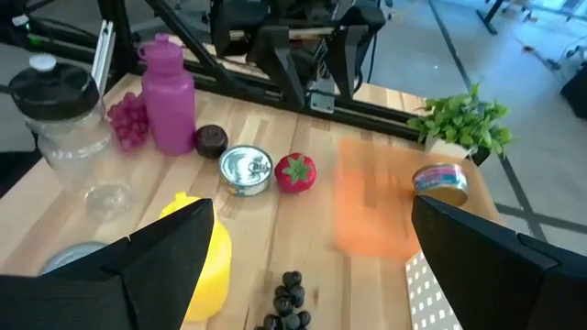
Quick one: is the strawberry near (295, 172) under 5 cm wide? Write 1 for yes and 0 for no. 0
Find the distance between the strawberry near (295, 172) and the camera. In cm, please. 45.8 cm
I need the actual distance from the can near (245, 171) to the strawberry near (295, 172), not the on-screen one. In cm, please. 8.0 cm
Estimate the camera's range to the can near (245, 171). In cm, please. 47.1 cm
